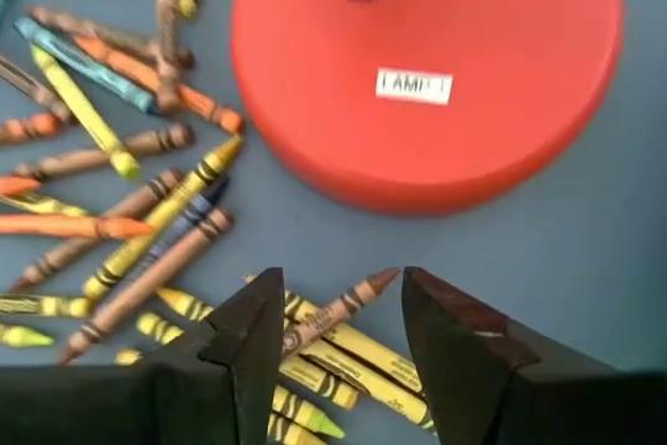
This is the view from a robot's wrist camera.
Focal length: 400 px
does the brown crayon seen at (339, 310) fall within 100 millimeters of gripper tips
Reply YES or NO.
YES
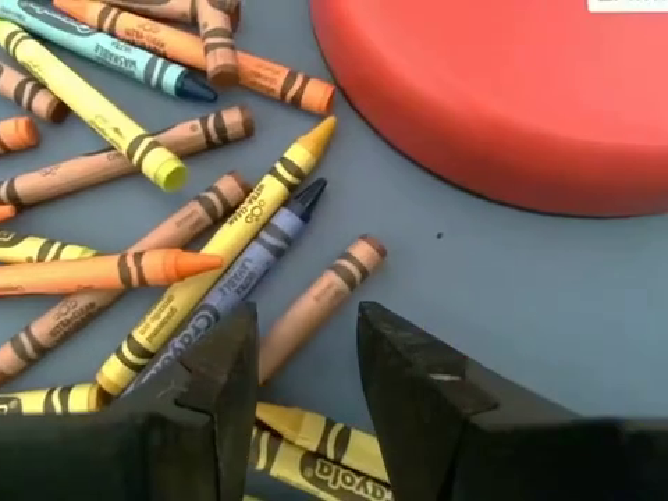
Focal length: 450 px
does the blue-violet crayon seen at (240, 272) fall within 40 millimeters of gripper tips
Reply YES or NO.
YES
